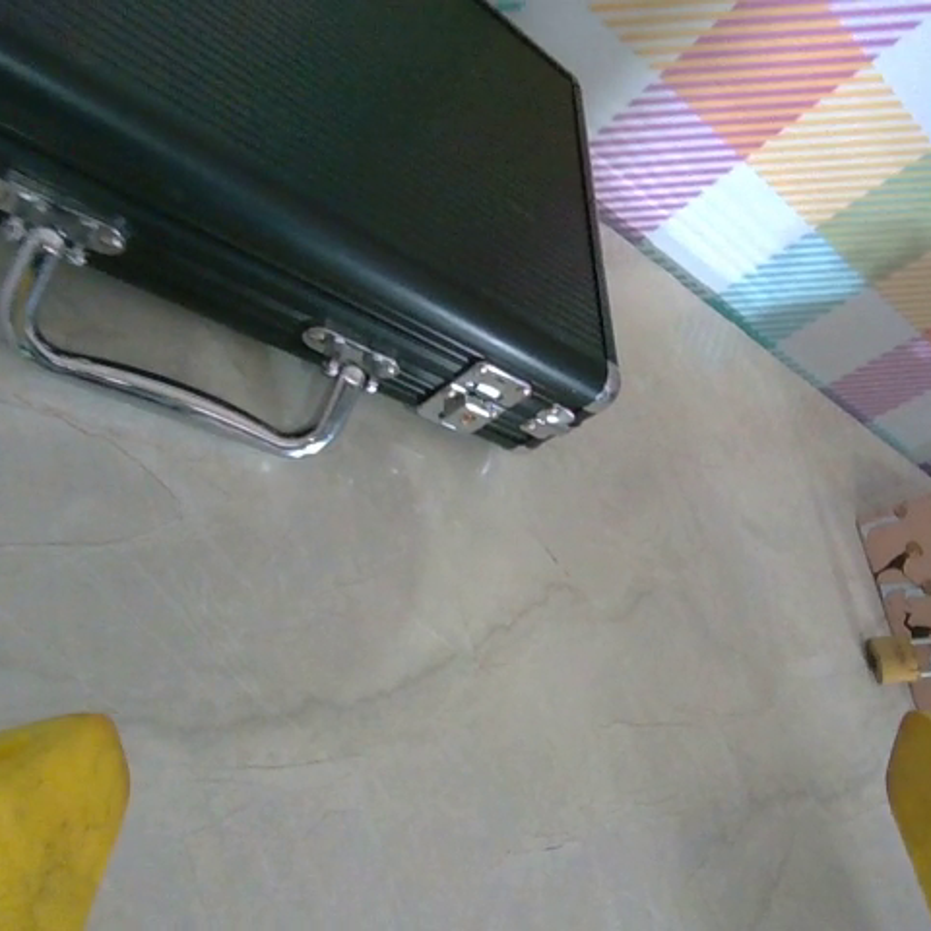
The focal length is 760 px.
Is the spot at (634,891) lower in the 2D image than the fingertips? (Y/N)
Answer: Y
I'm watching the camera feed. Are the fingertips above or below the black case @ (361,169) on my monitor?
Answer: below
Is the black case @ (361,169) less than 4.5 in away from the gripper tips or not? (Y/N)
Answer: N
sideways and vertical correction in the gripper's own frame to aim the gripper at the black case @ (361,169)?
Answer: 1.7 in left, then 2.0 in up
